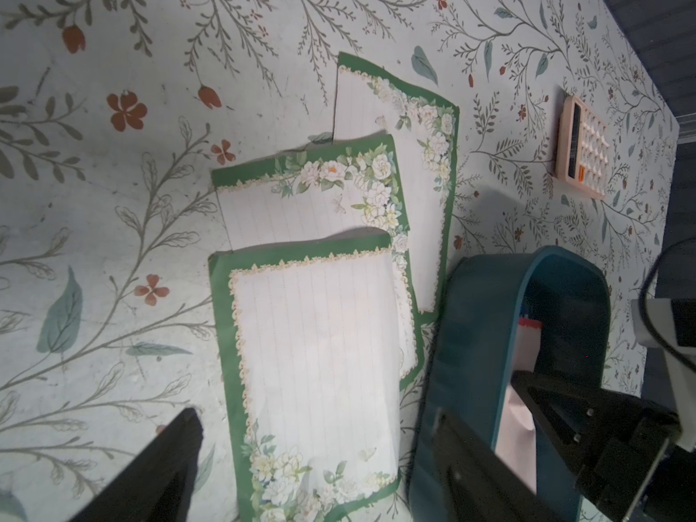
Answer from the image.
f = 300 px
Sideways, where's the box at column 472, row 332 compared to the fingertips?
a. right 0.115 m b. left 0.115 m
a
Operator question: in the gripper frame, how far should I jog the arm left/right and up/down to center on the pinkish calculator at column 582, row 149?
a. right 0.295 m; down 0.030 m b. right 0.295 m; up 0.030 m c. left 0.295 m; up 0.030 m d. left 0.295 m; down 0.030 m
b
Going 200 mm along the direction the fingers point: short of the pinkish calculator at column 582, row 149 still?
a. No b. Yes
b
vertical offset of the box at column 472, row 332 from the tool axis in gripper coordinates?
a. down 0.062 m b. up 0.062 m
a
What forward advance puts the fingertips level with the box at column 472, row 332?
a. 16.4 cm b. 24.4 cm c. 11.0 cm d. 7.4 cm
c
